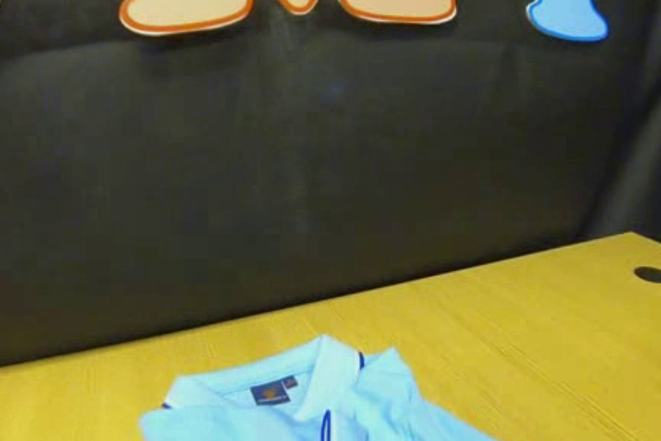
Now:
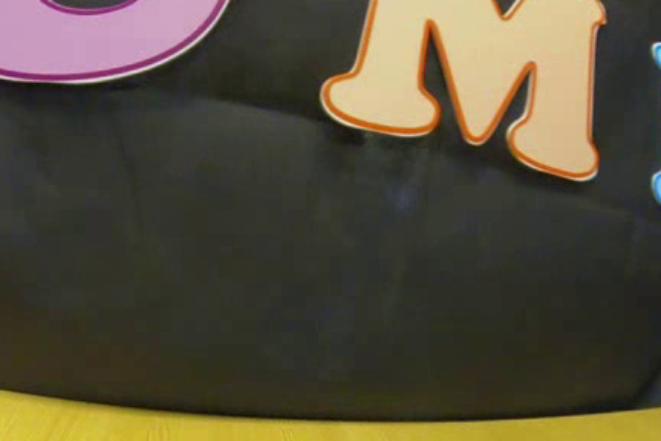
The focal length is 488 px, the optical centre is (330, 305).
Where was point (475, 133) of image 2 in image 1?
[298, 4]
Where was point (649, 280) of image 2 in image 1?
[553, 113]
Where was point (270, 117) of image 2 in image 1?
[82, 52]
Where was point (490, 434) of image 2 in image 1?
[416, 300]
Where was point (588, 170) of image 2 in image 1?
[445, 12]
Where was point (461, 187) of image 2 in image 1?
[303, 58]
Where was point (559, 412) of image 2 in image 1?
[493, 265]
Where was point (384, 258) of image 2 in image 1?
[238, 148]
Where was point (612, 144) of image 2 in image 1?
out of view
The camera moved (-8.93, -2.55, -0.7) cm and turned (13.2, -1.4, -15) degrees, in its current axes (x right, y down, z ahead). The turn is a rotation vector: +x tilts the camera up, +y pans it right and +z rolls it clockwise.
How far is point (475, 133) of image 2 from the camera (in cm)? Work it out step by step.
In image 1: (298, 4)
Lens distortion: too large to triangulate
Depth by eye: about 42.0 cm
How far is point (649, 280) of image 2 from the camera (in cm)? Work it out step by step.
In image 1: (553, 113)
Lens distortion: too large to triangulate
Depth by eye: about 52.7 cm
